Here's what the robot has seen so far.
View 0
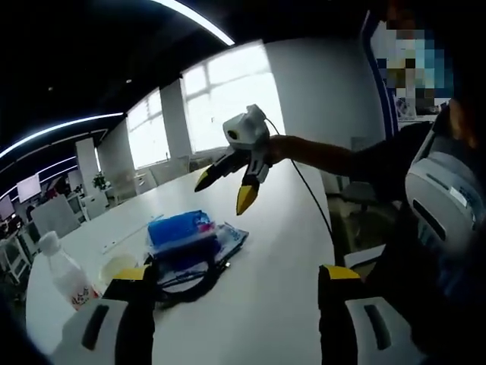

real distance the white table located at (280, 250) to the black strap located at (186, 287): 186 mm
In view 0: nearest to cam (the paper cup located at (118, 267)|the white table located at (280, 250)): the paper cup
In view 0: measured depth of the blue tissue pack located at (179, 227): 293 mm
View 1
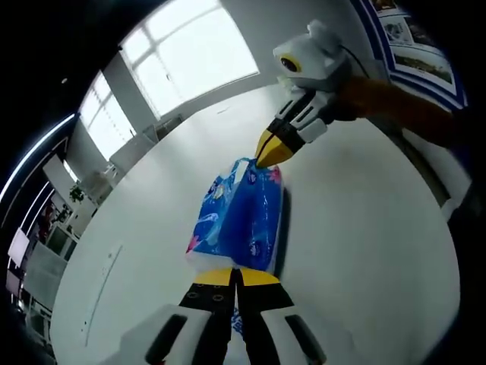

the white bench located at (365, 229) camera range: 132 mm
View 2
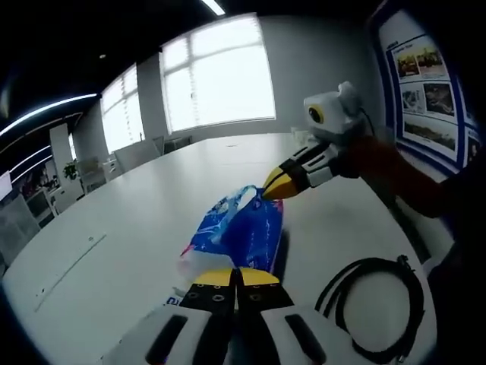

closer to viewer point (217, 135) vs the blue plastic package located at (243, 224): the blue plastic package located at (243, 224)
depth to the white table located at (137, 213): 335 mm
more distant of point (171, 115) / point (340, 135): point (171, 115)
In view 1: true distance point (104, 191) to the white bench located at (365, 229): 2691 mm
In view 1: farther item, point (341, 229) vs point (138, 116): point (138, 116)
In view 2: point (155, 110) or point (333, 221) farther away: point (155, 110)
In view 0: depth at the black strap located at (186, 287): 226 mm
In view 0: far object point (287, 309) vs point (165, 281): point (165, 281)
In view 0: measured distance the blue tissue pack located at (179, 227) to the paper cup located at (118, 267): 146 mm
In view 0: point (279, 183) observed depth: 715 mm
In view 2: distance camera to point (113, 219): 318 mm
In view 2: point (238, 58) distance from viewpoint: 1626 mm
